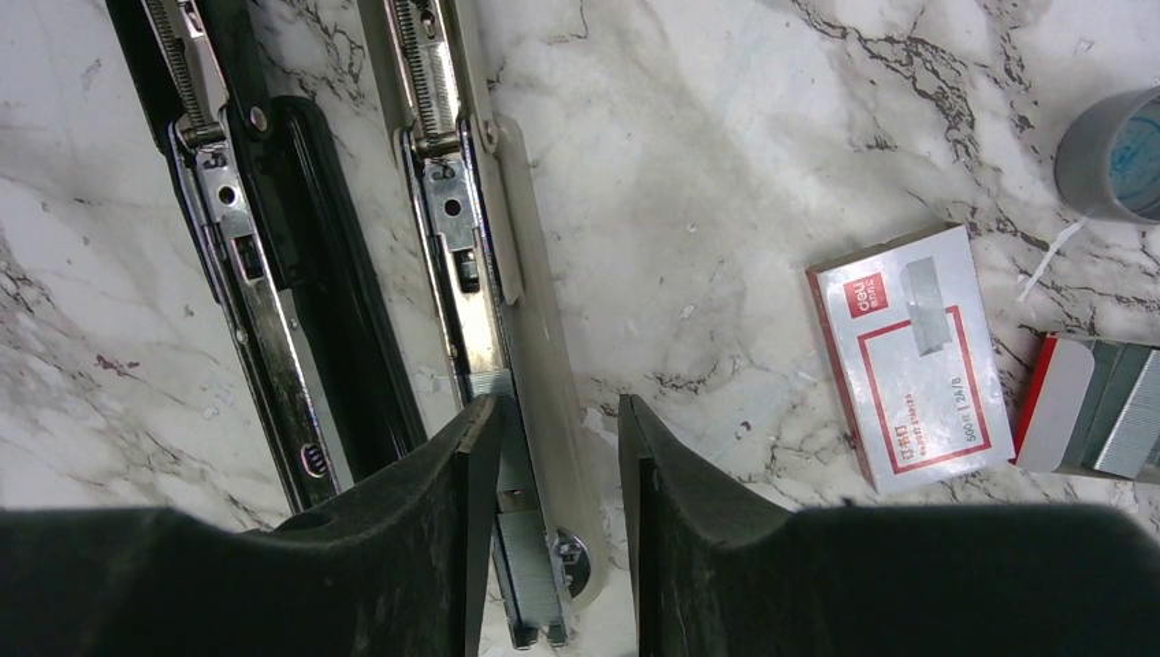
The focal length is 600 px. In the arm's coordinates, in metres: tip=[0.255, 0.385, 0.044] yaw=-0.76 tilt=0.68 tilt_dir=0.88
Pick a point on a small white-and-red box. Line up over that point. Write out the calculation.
Small white-and-red box: pixel (896, 293)
Going straight down, the gripper lands at: (570, 379)
Error right in the image ≈ 0.087 m
Error up in the image ≈ 0.026 m
Image right, in the arm's axes = (cos(yaw), sin(yaw)) = (cos(-0.76), sin(-0.76)) = (0.725, -0.689)
Image up, in the arm's axes = (-sin(yaw), cos(yaw)) = (0.689, 0.725)
Move = error right × image right + error up × image up = 0.087 × (0.725, -0.689) + 0.026 × (0.689, 0.725) = (0.081, -0.041) m
Target = tip + move = (0.255, 0.385) + (0.081, -0.041) = (0.336, 0.344) m
Length of the move = √(0.081² + (-0.041)²) = 0.091 m
Already lined up (within 0.02 m)? 0.091 ≥ 0.02, so no
